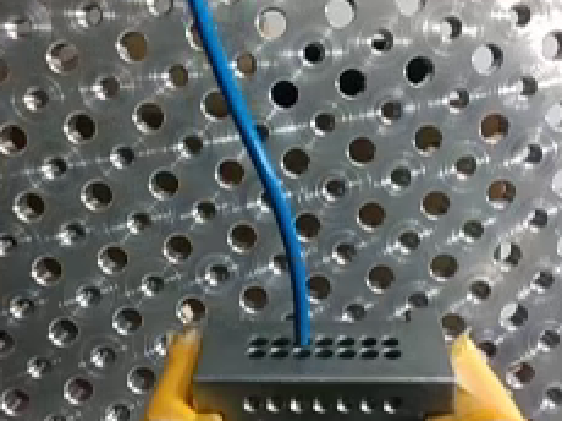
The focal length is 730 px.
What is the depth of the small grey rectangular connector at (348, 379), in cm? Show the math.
True size: about 4.3 cm
Edge pixels: (194, 381), (453, 378)
Size in pixels = sqrt((453 - 194)^2 + (381 - 378)^2) = 259 px
Distance from the camera = focal length * true size / size in pixels = 730 * 4.3 / 259 = 12.1 cm
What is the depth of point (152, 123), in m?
0.22
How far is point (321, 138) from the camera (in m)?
0.22
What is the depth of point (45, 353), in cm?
23.1
